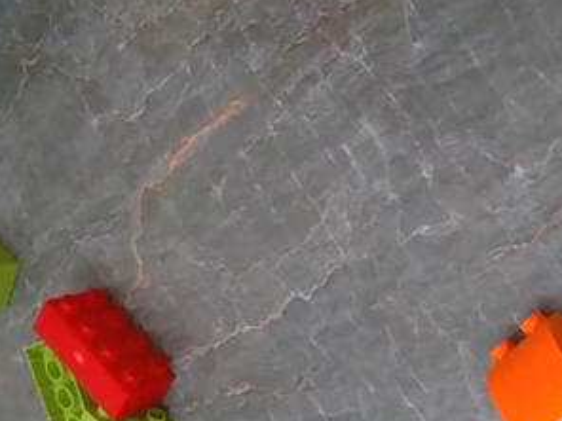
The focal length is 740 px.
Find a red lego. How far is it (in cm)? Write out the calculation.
Pixel: (90, 332)
Edges: (55, 299), (155, 405)
Apparent size = √((155 - 55)² + (405 - 299)²) = 146 px
Real size ≈ 6.8 cm
Distance from the camera = focal length · real size / apparent size = 740 · 6.8 / 146 = 34.5 cm
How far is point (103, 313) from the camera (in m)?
0.36
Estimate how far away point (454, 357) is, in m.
0.29
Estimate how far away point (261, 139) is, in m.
0.31
